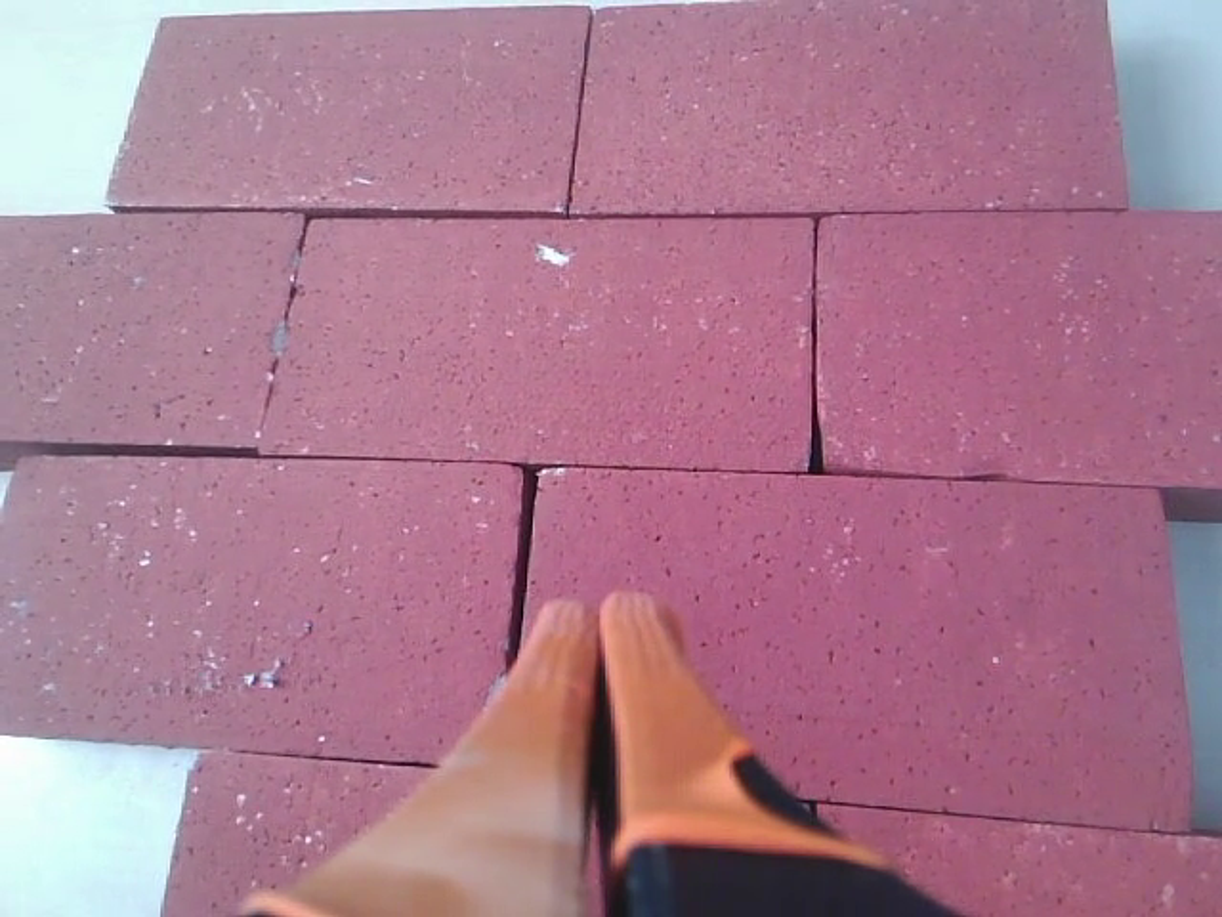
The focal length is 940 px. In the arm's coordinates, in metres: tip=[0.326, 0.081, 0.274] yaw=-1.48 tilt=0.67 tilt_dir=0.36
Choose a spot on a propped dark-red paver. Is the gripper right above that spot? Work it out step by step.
Propped dark-red paver: at (923, 644)
Spot straight below the gripper: (724, 689)
Gap right in the image: about 0.073 m
Gap up in the image: about 0.016 m
Image right, in the arm's axes = (cos(yaw), sin(yaw)) = (cos(-1.48), sin(-1.48)) = (0.091, -0.996)
Image up, in the arm's axes = (-sin(yaw), cos(yaw)) = (0.996, 0.091)
Move = gap right * image right + gap up * image up = 0.073 * (0.091, -0.996) + 0.016 * (0.996, 0.091) = (0.023, -0.071) m
Target = tip + move = (0.326, 0.081) + (0.023, -0.071) = (0.349, 0.010) m
Distance to move = sqrt(0.023^2 + (-0.071)^2) = 0.075 m
Lined up (within 0.02 m)? 0.075 >= 0.02, so no
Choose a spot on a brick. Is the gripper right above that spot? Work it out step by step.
Brick: at (541, 342)
Spot straight below the gripper: (724, 689)
Gap right in the image: about -0.078 m
Gap up in the image: about 0.145 m
Image right, in the arm's axes = (cos(yaw), sin(yaw)) = (cos(-1.48), sin(-1.48)) = (0.091, -0.996)
Image up, in the arm's axes = (-sin(yaw), cos(yaw)) = (0.996, 0.091)
Move = gap right * image right + gap up * image up = -0.078 * (0.091, -0.996) + 0.145 * (0.996, 0.091) = (0.137, 0.091) m
Target = tip + move = (0.326, 0.081) + (0.137, 0.091) = (0.463, 0.172) m
Distance to move = sqrt(0.137^2 + 0.091^2) = 0.164 m
Lined up (within 0.02 m)? 0.164 >= 0.02, so no
